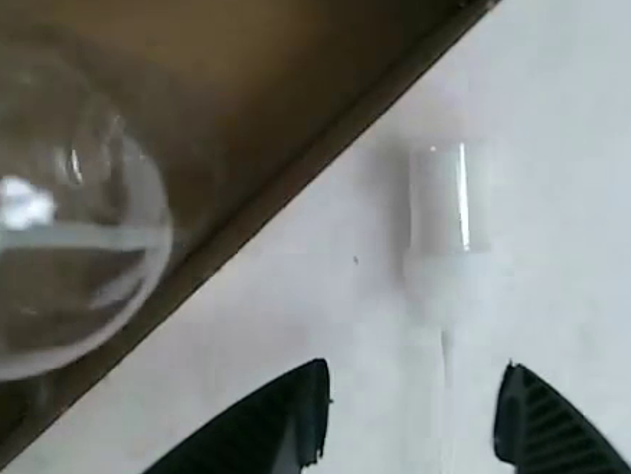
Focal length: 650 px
Give the depth of the box wall at pixel (326, 91) relative to the camera. (Unit: centimeters)
Roughly 16.1 cm
If I'm looking through this camera, how far away is the surface at (172, 7), in centimeters?
Roughly 15.8 cm
What distance separates the surface at (604, 447) from the camera, in centimeters?
Roughly 10.0 cm
What's the camera depth reading for the surface at (483, 457), in centimeters?
Roughly 18.2 cm
Distance from the surface at (193, 278) to the box wall at pixel (326, 91), in centimeters?
Roughly 5.7 cm
Who's farther from the camera here, the surface at (551, 454) or the surface at (252, 111)?
The surface at (252, 111)
